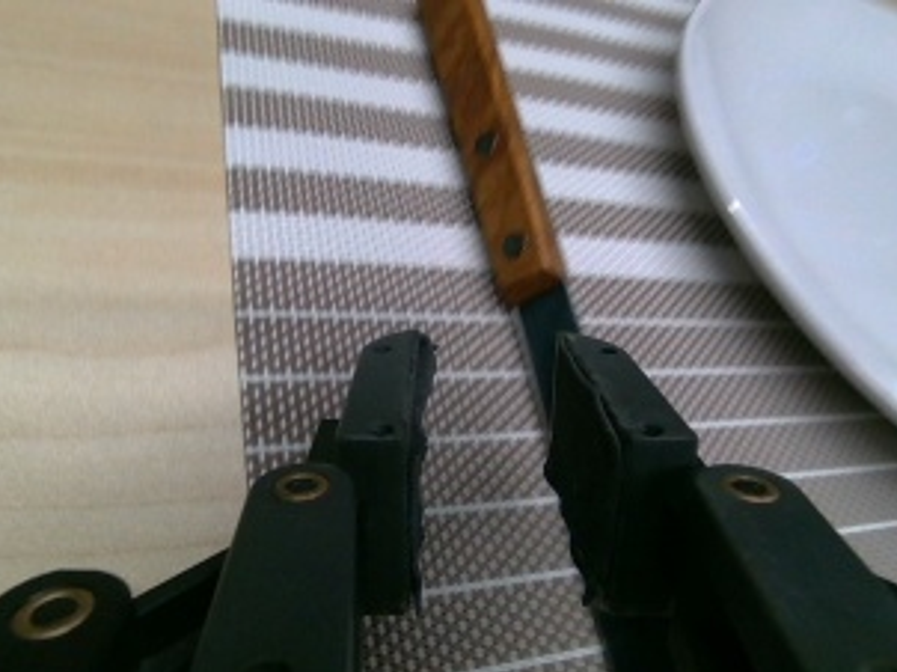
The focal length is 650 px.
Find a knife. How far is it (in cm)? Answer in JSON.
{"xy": [518, 230], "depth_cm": 13.4}
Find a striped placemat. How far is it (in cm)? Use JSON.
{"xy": [360, 260], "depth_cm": 12.9}
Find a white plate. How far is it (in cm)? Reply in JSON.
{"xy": [880, 153], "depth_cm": 21.1}
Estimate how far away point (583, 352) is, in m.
0.092
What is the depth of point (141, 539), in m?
0.093
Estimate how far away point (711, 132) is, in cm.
16.1
